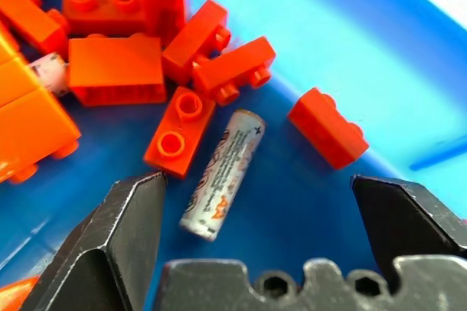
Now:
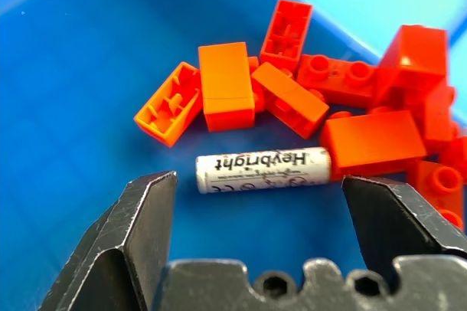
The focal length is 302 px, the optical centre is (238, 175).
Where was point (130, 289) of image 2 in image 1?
on the gripper
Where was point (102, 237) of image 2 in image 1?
on the gripper
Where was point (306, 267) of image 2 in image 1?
on the gripper
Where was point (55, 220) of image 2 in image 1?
out of view
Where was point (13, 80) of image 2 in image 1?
out of view
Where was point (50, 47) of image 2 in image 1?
out of view
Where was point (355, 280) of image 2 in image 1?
on the gripper
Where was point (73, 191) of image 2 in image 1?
out of view
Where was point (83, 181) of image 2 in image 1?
out of view
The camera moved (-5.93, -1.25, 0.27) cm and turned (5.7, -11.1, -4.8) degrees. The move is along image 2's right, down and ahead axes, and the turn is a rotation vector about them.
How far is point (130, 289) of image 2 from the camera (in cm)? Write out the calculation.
Match in image 1: it moves with the camera, so can't triangulate
Estimated depth ≈ 6.6 cm
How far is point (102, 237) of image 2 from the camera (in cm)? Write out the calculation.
Match in image 1: it moves with the camera, so can't triangulate
Estimated depth ≈ 6.3 cm
